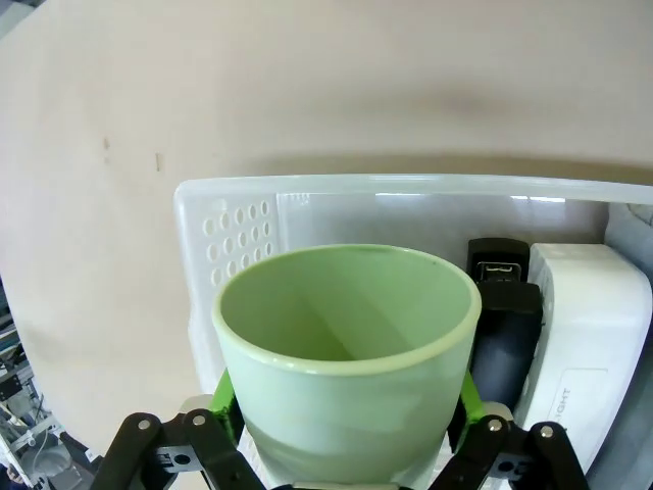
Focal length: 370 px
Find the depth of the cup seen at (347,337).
142 mm.

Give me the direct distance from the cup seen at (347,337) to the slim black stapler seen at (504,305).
63 mm.

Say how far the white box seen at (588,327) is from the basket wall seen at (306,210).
159 mm.

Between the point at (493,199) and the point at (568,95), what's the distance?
72 mm.

